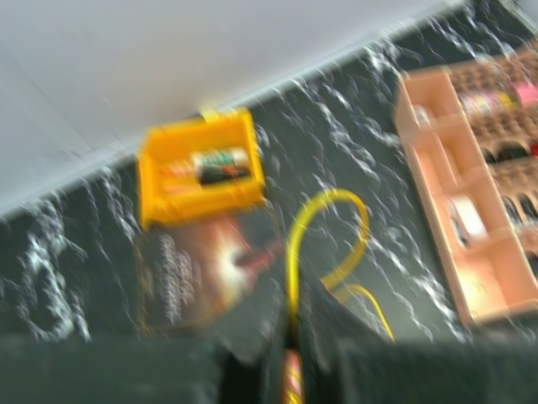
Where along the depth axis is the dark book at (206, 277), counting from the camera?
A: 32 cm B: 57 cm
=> B
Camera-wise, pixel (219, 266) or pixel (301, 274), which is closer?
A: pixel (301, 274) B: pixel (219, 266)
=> A
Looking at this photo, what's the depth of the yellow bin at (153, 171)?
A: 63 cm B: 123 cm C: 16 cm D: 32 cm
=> A
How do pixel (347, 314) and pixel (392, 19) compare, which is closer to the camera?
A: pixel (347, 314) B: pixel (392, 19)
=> A
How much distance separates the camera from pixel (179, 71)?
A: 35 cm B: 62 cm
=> B
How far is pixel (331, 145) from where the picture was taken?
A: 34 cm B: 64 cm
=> B
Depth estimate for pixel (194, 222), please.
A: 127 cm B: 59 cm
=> B
